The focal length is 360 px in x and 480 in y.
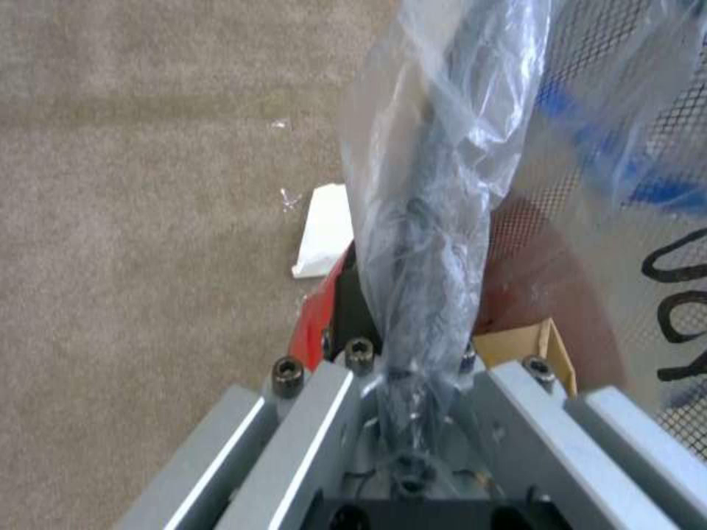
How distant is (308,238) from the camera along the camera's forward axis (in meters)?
0.536

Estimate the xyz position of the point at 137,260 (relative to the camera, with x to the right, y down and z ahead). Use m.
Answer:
(-0.301, -0.004, 0.509)

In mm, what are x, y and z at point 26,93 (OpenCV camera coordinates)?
(-493, -195, 548)

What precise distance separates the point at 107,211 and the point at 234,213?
0.176 m

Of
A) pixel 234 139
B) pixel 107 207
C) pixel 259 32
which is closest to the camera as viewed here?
pixel 107 207

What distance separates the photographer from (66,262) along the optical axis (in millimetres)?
488

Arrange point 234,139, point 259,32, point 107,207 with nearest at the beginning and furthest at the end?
point 107,207, point 234,139, point 259,32

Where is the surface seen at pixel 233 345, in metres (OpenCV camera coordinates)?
(-0.163, 0.084, 0.503)

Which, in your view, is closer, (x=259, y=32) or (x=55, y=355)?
(x=55, y=355)

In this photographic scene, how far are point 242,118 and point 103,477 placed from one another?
44.0 centimetres

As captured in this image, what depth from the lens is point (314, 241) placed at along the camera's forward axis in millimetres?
532

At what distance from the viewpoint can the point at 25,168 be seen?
1.685 ft

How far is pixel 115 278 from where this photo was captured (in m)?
0.495

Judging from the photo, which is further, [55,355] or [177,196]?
[177,196]

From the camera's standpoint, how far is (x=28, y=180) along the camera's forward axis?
0.509 metres

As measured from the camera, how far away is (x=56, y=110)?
21.65 inches

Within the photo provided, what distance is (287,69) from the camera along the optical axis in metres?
0.677

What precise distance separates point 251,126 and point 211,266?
204mm

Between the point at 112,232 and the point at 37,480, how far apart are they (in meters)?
0.242

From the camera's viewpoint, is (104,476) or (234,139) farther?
(234,139)

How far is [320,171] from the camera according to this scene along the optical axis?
623 mm

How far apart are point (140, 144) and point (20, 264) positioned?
0.649 ft

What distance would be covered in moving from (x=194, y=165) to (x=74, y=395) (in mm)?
288
